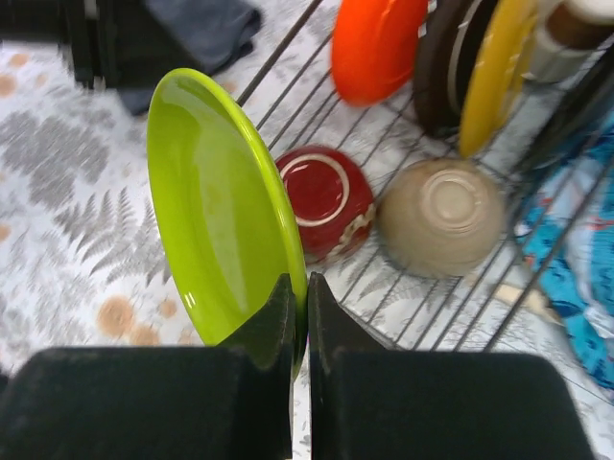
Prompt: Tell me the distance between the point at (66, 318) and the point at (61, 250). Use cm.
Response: 7.5 cm.

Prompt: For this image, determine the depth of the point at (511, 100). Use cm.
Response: 30.5 cm.

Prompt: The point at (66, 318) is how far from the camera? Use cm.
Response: 39.5 cm.

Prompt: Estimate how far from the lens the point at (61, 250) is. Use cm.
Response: 41.0 cm.

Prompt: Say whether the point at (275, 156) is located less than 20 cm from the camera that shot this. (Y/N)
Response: N.

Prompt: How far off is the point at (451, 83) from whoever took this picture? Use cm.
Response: 30.4 cm.

